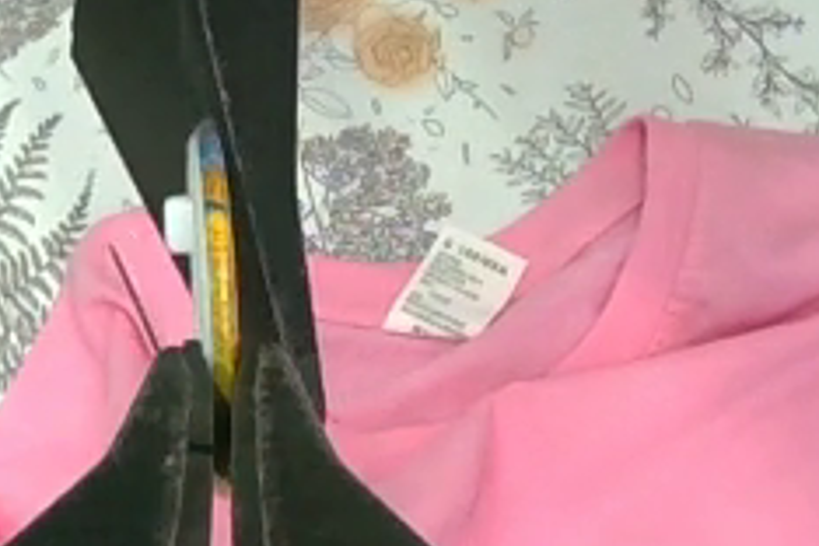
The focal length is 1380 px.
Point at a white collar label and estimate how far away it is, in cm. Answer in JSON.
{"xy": [456, 285], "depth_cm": 43.6}
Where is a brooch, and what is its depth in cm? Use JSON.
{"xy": [215, 264], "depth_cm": 14.2}
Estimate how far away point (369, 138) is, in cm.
47.3
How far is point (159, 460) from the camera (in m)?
0.108
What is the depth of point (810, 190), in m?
0.401
